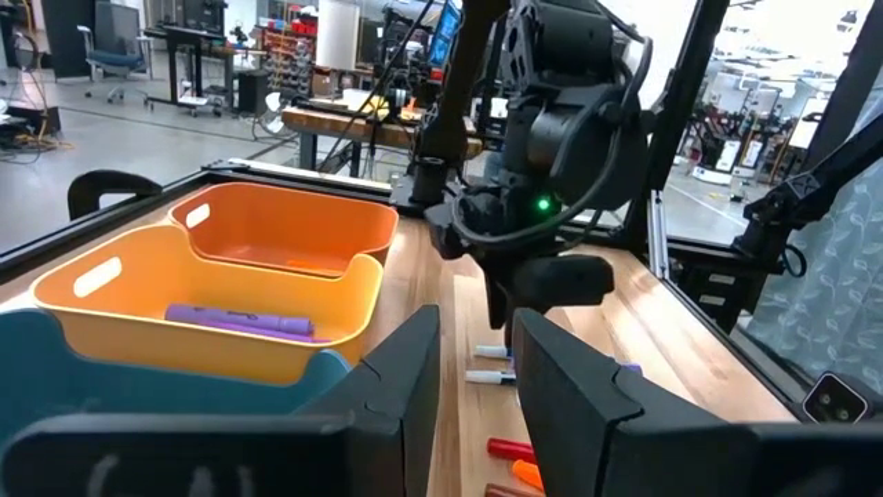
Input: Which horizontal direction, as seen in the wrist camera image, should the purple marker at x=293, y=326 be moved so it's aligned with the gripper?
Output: Right
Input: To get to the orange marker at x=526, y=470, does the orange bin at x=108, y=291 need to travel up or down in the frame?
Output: Down
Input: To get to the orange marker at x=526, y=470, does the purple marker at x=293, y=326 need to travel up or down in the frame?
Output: Down
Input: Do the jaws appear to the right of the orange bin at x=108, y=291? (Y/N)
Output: Y
